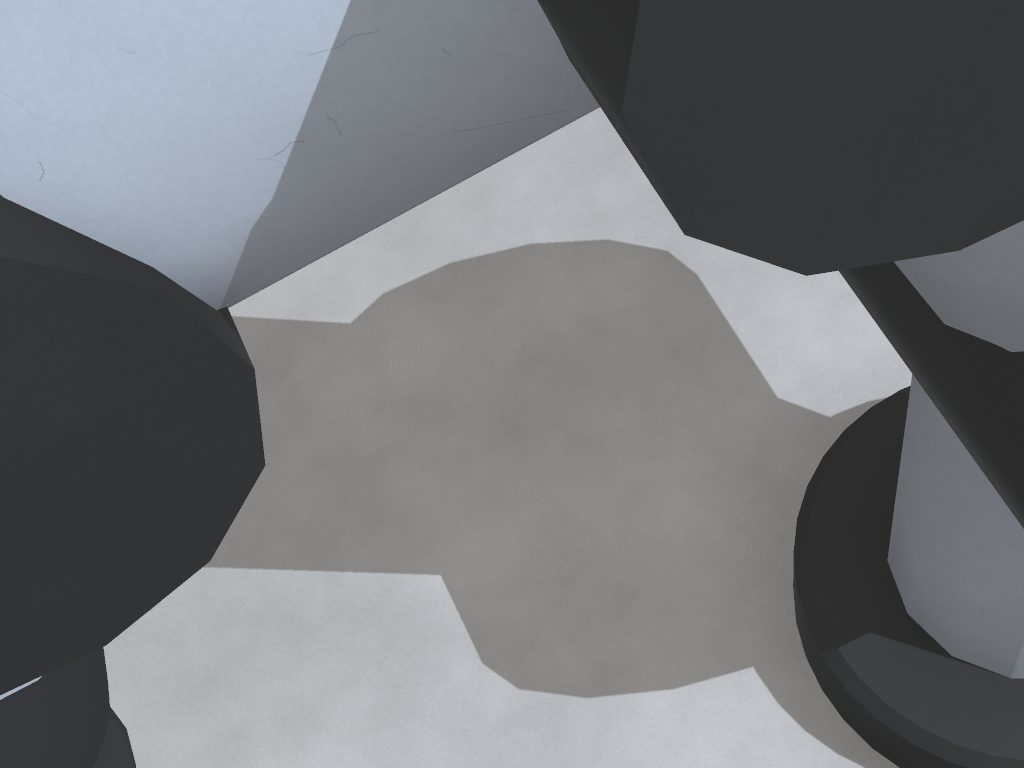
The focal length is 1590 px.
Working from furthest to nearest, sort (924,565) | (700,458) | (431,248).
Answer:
(431,248) > (700,458) > (924,565)

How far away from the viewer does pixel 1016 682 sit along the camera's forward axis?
0.44 meters

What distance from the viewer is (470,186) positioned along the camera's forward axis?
0.60 metres

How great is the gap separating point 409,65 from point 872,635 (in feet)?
1.07

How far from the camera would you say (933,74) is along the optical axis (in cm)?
15.1

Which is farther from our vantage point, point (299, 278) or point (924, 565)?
point (299, 278)

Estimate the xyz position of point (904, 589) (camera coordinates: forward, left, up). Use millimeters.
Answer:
(448, -111, -58)

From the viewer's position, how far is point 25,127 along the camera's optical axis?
0.17 m

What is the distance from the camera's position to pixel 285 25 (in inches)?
6.25

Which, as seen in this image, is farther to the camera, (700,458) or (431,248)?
(431,248)

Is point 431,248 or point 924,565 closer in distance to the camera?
point 924,565

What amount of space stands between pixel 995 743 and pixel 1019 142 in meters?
0.30

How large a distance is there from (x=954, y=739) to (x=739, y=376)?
0.15 m

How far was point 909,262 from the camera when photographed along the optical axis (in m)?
0.27

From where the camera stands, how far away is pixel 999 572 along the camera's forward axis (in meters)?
0.39

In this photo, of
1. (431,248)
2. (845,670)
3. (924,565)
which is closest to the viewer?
(924,565)

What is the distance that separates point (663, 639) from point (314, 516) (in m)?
0.13

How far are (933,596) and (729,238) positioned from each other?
294 millimetres

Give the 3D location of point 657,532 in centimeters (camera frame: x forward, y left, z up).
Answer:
(51.6, -4.7, -4.8)

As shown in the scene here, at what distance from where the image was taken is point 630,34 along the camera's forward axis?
0.13m

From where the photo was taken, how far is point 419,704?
498 mm

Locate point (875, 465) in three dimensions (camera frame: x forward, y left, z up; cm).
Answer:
(47.8, -10.9, -2.5)

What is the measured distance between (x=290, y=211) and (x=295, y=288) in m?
0.41
